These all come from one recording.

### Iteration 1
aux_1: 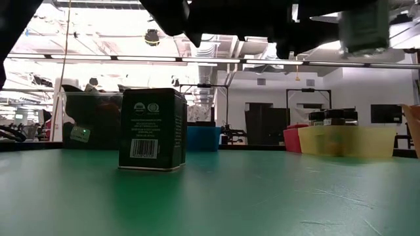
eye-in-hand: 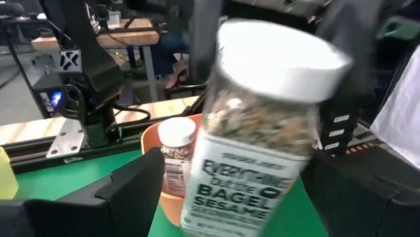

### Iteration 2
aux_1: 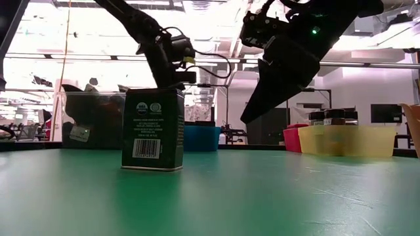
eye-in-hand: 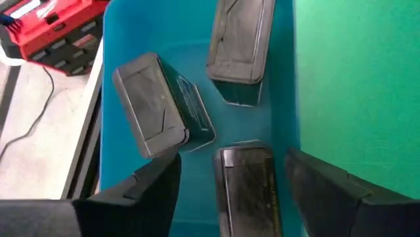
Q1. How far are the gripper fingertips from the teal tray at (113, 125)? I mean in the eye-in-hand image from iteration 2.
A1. ~88 mm

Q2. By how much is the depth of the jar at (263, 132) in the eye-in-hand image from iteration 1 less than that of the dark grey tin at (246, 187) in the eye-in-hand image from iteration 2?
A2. 23 mm

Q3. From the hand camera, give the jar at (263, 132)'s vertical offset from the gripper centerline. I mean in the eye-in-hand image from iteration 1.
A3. up: 23 mm

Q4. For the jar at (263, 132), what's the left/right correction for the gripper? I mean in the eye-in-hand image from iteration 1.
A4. right: 10 mm

